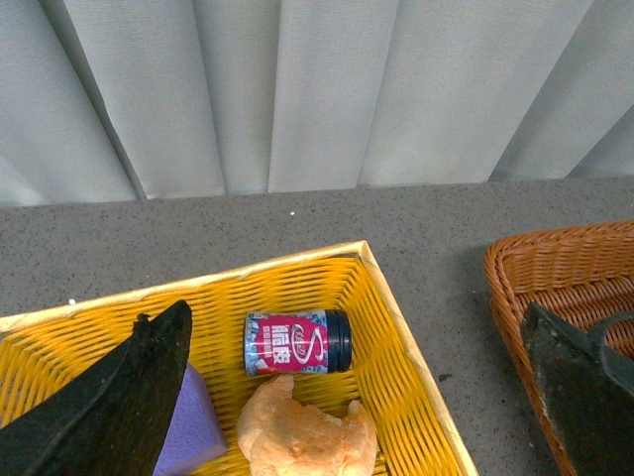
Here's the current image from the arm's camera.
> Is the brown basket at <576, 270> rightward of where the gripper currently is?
yes
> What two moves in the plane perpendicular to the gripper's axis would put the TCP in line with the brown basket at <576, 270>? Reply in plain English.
To center the brown basket at <576, 270> on the tool axis, the gripper moves 0.241 m to the right and 0.144 m down.
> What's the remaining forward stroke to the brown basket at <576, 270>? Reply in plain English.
Moving straight along its axis, the tool tip reaches the level of the brown basket at <576, 270> after 0.236 m.
